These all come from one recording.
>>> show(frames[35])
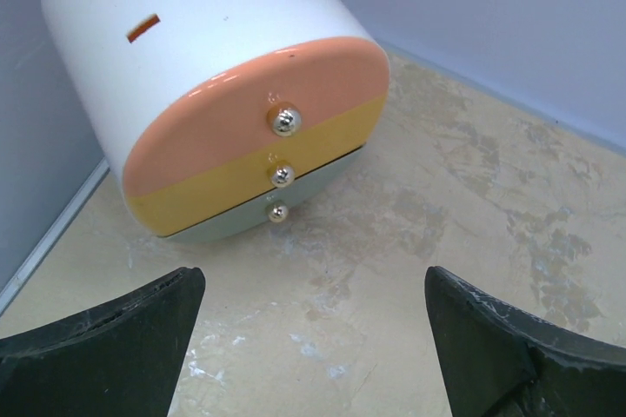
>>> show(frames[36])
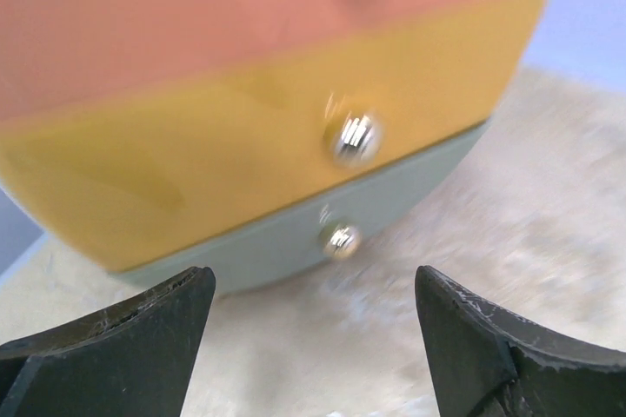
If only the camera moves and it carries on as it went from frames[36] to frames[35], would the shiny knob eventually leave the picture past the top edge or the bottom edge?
The top edge.
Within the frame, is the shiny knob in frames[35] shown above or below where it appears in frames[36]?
Above.
